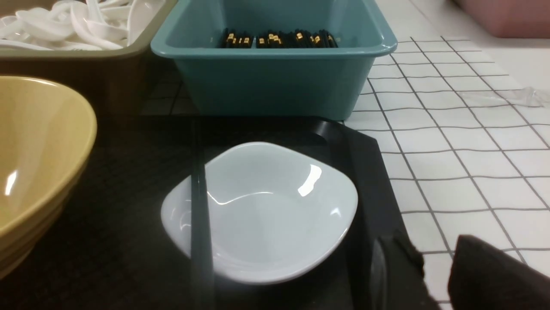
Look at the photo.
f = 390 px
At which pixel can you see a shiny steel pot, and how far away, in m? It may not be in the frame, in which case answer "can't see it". can't see it
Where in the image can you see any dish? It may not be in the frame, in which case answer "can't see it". (266, 211)
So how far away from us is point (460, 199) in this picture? 0.328m
